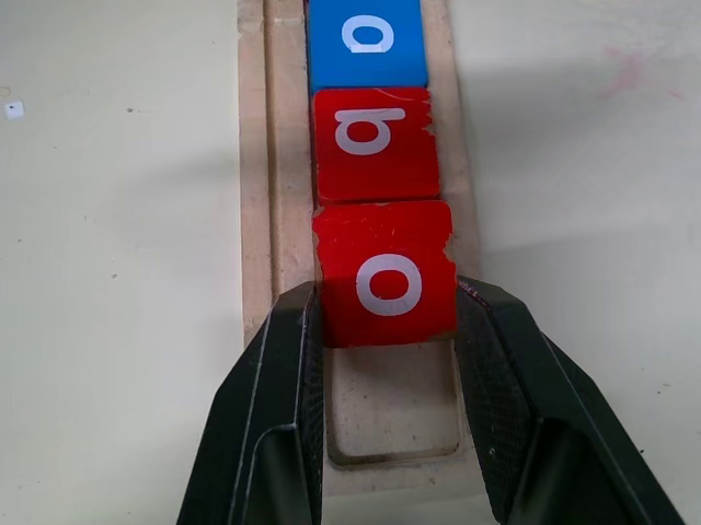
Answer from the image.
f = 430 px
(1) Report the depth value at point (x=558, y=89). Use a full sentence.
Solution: In this image, the depth of point (x=558, y=89) is roughly 0.135 m.
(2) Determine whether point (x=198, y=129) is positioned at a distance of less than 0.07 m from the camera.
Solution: No
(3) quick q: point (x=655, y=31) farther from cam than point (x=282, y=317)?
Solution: Yes
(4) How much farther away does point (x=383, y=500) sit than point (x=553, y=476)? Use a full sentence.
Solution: The distance from the camera to point (x=383, y=500) minus the distance to point (x=553, y=476) comes out to 0.044 m.
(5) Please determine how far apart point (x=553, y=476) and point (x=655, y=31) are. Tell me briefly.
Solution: distance from point (x=553, y=476) to point (x=655, y=31) is roughly 0.154 m
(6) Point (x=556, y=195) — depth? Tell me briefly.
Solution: The range from the camera to point (x=556, y=195) is 0.127 m.
